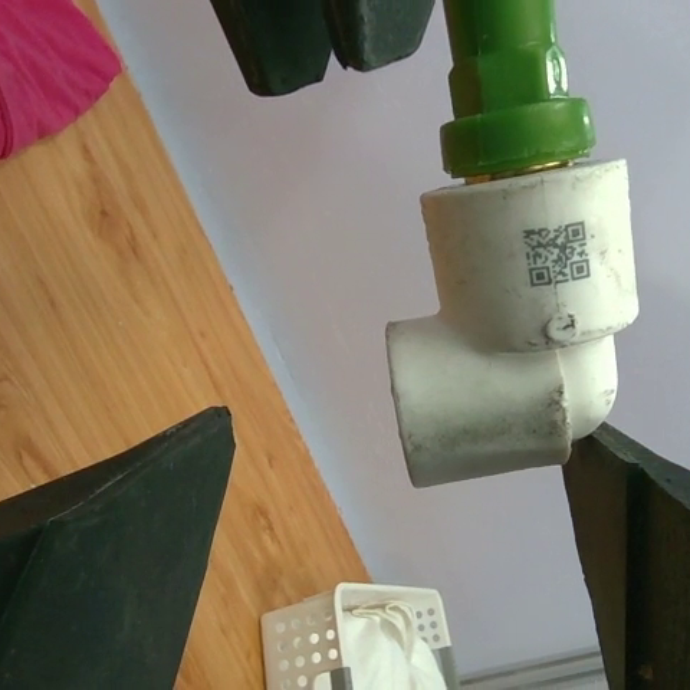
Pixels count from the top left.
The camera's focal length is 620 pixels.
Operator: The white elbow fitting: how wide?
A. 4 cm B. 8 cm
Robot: A
